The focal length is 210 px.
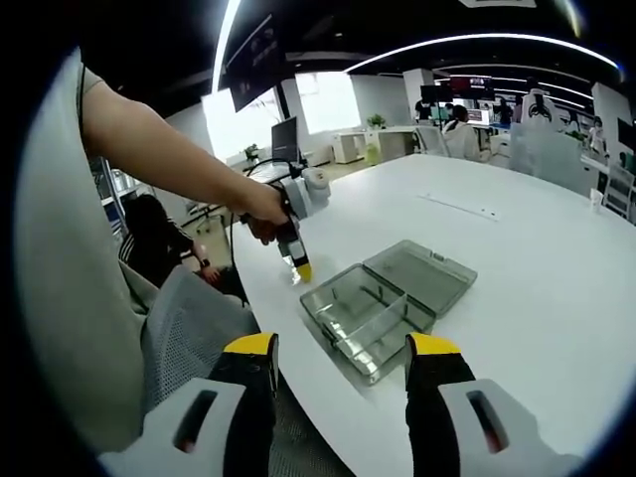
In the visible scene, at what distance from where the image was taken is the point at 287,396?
8.52 inches

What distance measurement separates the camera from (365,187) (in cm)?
81.4

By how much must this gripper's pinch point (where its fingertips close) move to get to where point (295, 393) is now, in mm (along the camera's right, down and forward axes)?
(-62, 140, 87)

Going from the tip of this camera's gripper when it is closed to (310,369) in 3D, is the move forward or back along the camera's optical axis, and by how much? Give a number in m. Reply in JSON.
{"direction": "forward", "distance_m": 0.116}

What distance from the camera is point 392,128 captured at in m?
3.679

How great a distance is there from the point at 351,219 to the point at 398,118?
620.5cm

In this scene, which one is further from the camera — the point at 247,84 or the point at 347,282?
the point at 247,84

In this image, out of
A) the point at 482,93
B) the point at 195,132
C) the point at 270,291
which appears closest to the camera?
the point at 270,291

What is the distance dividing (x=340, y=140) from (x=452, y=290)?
4855mm

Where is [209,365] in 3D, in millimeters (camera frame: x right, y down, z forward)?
(-164, 161, 201)

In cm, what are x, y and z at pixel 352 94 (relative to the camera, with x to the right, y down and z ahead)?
(45.5, -385.9, 452.7)

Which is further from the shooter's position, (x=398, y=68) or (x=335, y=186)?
(x=398, y=68)

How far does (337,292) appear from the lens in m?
0.339

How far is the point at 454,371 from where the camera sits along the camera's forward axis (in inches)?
2.55

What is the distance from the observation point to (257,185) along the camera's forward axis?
29.4cm

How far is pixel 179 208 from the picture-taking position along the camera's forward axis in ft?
11.265

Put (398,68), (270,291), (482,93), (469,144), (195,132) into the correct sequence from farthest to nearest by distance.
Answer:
(398,68) > (195,132) > (482,93) > (469,144) > (270,291)

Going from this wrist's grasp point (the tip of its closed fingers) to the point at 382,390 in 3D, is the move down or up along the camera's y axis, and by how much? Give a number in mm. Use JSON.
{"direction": "down", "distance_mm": 122}

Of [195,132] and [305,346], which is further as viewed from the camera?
[195,132]

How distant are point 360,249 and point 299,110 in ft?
16.242

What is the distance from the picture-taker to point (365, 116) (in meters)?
4.891

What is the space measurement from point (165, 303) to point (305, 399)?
219 millimetres

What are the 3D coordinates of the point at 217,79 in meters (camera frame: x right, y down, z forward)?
(-1.977, -2.710, 2.297)

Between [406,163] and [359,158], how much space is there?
13.425 ft

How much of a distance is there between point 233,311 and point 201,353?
0.120 meters

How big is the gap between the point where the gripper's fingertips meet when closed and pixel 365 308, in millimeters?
201

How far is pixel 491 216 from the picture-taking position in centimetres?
44.8
